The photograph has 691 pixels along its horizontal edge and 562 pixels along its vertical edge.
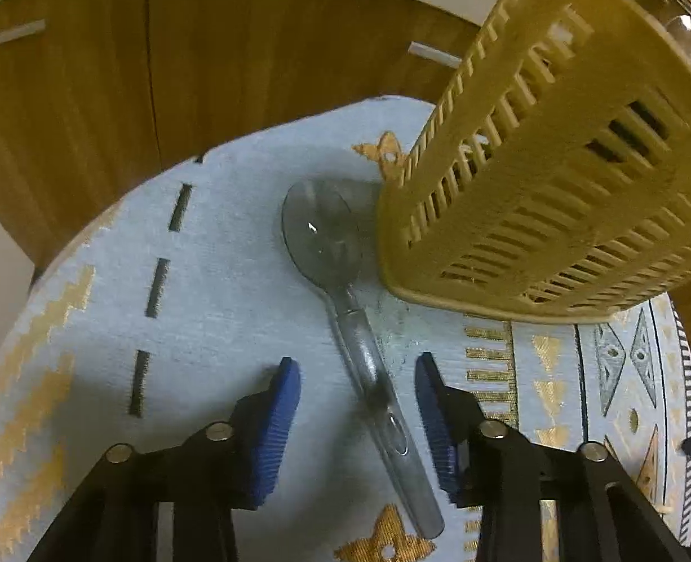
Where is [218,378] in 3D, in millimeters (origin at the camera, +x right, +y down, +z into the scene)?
(-49, 37, 123)

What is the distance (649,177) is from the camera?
6.3 cm

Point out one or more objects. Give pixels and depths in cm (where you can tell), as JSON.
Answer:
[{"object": "yellow slotted utensil basket", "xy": [575, 176], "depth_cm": 7.3}, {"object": "clear plastic spoon", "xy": [355, 323]}, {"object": "patterned blue mat", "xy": [225, 266], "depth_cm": 14.1}]

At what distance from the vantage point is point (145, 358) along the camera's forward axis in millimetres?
118

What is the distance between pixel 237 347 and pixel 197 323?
1.9cm

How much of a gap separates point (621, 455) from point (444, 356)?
0.161 m

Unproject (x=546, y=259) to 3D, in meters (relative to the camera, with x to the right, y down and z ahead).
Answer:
(0.074, -0.008, 0.112)

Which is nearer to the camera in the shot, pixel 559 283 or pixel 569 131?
pixel 569 131

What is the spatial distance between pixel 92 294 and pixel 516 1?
0.181 metres

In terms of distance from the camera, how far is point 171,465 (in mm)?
65

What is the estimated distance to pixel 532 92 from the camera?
0.208 ft

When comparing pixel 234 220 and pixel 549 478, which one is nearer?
pixel 549 478

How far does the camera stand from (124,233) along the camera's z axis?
0.438 feet

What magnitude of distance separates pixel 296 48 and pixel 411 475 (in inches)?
11.77

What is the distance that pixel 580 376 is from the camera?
0.168m

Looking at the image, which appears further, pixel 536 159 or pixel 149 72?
pixel 149 72

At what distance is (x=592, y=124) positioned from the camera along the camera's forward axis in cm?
5.7

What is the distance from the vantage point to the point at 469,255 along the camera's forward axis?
0.120m
